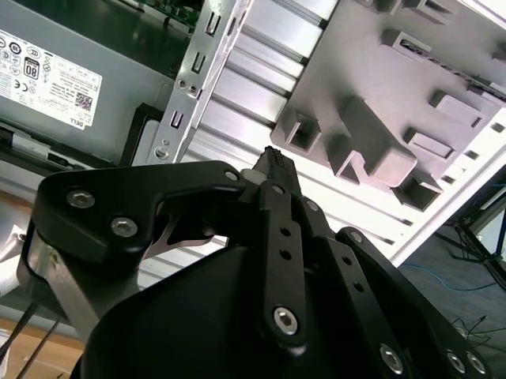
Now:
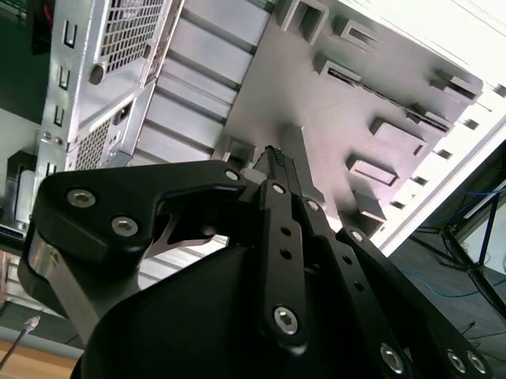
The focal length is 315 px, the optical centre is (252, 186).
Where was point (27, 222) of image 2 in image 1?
hidden
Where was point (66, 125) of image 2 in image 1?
[204, 72]
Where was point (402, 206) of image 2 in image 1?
[453, 181]
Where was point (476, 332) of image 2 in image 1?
[486, 326]
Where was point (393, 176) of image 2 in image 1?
[449, 149]
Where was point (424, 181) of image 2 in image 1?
[476, 156]
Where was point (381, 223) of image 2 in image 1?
[437, 194]
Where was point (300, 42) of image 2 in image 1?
[370, 15]
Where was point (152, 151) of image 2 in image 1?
[214, 125]
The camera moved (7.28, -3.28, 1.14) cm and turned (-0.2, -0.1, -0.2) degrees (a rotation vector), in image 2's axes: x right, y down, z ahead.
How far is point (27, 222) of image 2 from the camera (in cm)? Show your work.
Same point in image 1: hidden, so can't triangulate
Depth by eye ≈ 20.6 cm
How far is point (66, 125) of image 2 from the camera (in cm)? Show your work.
Same point in image 1: (204, 72)
Lens distortion: small
Without the rotation = (204, 72) rotated by (0.2, 0.1, 0.2) degrees = (205, 71)
Shift in x = 205 − 66 = 139 px
Pixels from centre = 205 − 252 = -47 px
Depth = (focal length × move right − pixels from centre × move ahead) ÷ shift = (315 × 7.28 − (-47) × 1.14) ÷ 139 = (2293.2 − (-53.58)) ÷ 139 = 2346.78 ÷ 139 = 16.9 cm
